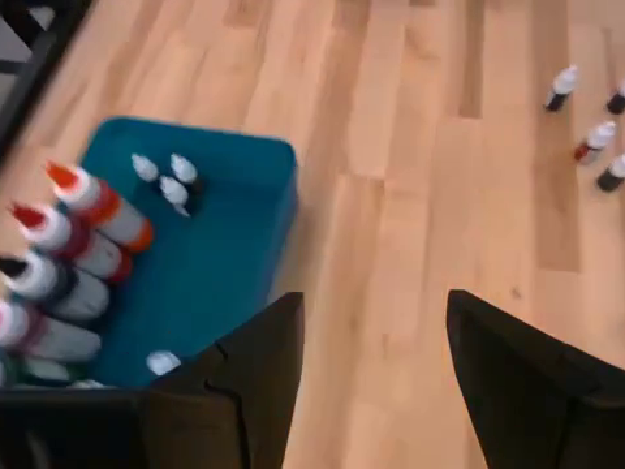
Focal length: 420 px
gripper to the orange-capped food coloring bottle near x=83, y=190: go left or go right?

Left for the orange-capped food coloring bottle near x=83, y=190.

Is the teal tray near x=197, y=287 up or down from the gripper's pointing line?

Go down.

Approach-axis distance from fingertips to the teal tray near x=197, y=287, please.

Looks like 241 millimetres.

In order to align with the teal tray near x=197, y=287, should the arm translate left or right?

Should be left.

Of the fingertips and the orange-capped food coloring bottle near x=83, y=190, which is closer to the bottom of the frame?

The fingertips are nearer the bottom of the frame than the orange-capped food coloring bottle near x=83, y=190.

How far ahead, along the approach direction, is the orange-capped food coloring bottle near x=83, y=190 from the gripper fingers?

Roughly 208 millimetres ahead of the tips.

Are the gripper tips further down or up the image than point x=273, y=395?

In the image, the gripper tips appear further up.

